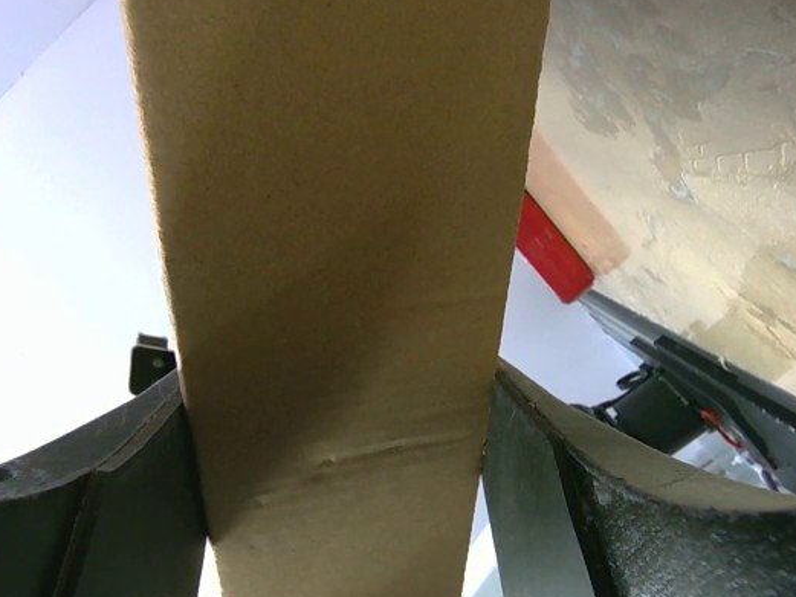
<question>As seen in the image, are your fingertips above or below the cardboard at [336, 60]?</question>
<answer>below</answer>
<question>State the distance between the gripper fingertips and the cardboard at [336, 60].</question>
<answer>approx. 8.2 cm</answer>
